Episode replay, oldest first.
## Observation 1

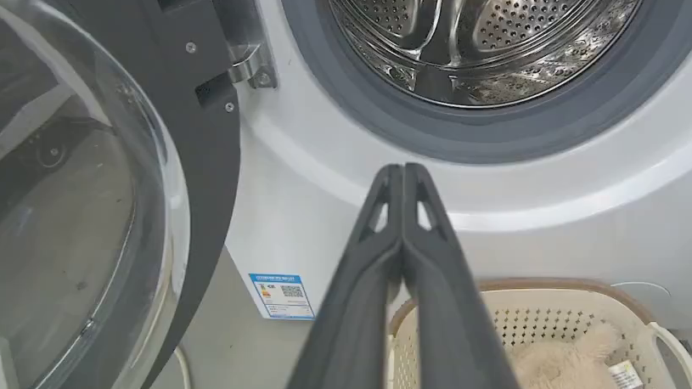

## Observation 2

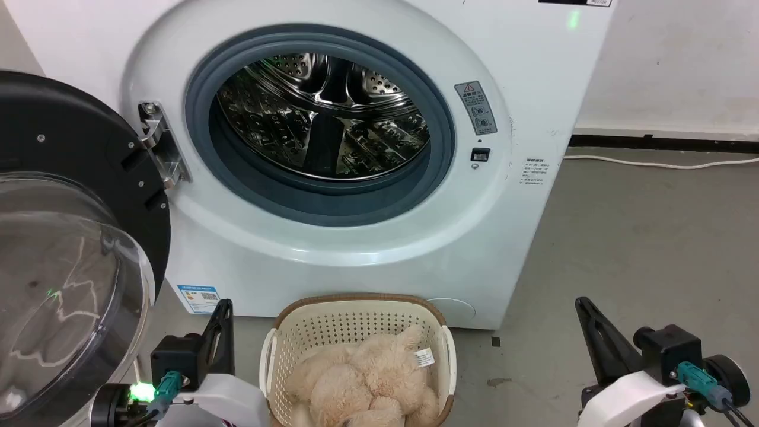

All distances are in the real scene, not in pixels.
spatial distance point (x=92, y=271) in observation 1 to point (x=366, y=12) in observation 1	316 mm
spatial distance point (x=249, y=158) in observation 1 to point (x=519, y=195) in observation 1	279 mm
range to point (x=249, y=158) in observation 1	430 mm
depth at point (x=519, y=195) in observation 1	420 mm
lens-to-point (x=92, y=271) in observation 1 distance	316 mm
